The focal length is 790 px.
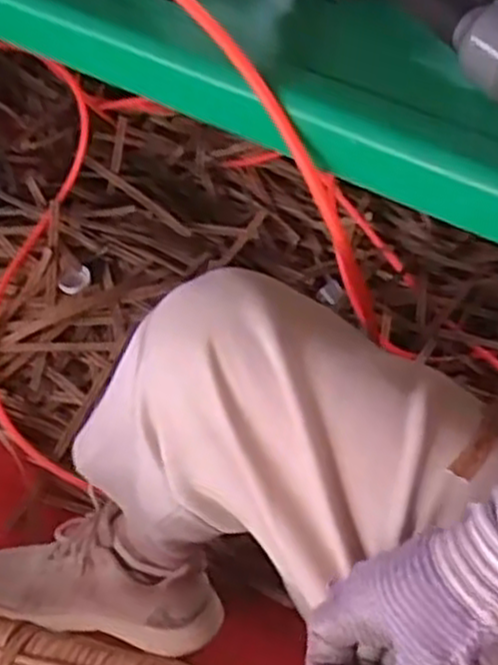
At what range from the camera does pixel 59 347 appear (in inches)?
36.72

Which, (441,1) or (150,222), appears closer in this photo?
(441,1)

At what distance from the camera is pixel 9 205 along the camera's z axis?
1.028m

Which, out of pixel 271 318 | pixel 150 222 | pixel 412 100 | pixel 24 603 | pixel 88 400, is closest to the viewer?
pixel 271 318

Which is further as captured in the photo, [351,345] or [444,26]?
[444,26]

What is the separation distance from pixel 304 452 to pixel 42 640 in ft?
0.616

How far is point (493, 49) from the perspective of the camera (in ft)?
1.462

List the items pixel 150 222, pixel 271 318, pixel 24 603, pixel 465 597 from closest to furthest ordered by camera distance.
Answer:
pixel 465 597 → pixel 271 318 → pixel 24 603 → pixel 150 222

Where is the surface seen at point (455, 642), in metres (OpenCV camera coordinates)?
(0.080, 0.120, 0.300)

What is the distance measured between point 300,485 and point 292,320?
0.086m

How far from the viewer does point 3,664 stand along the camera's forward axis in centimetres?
43.7

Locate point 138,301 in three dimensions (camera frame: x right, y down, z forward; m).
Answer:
(-0.133, -0.036, 0.962)

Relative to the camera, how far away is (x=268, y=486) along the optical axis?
397mm

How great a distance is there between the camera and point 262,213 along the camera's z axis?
3.481 ft

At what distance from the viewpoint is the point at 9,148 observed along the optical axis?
3.919 feet

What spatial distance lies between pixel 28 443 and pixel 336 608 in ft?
1.980

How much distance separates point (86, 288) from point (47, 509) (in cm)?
27.8

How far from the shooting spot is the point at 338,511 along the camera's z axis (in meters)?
0.381

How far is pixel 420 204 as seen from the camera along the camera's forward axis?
18.34 inches

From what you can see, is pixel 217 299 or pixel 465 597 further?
pixel 217 299

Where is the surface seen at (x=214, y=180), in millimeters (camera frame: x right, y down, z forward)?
(-47, -210, 1118)

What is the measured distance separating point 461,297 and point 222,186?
366 millimetres

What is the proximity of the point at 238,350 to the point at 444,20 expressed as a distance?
0.240 m
